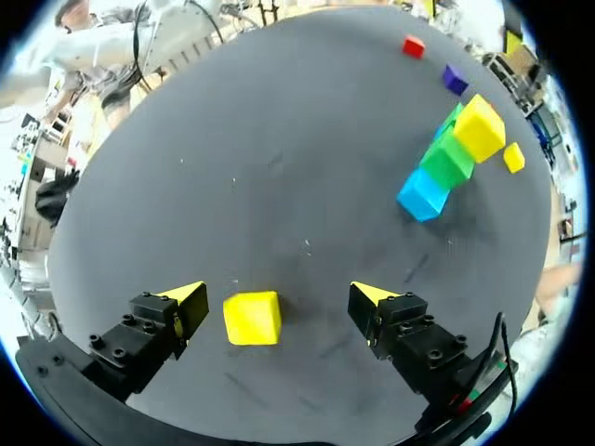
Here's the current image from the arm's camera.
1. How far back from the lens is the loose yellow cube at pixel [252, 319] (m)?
0.104 m
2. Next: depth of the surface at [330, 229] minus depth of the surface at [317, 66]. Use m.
-0.036 m
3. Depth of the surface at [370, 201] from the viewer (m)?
0.139 m
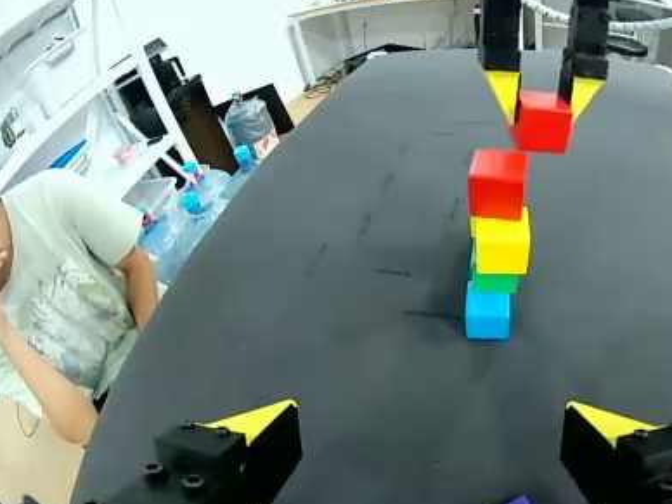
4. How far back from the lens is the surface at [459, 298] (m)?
0.270 m
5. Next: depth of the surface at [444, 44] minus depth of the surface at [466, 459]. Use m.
2.495 m
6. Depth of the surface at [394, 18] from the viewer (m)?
2.722 m
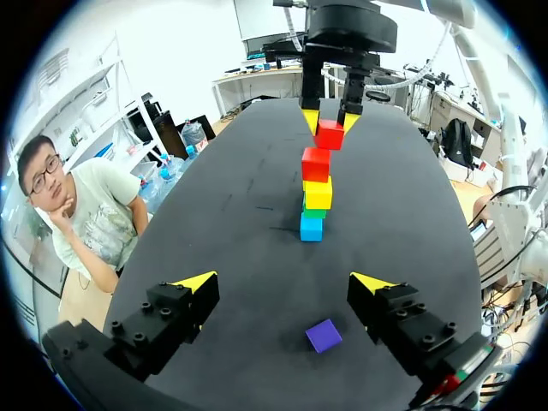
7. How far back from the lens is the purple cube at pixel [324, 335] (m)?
0.154 m
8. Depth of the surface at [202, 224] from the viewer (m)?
0.306 m
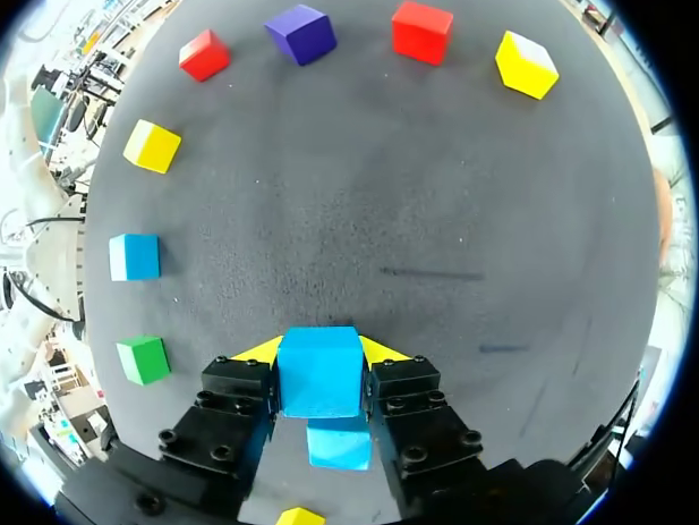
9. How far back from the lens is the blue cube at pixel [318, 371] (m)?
0.080 m
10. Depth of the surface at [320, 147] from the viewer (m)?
0.112 m
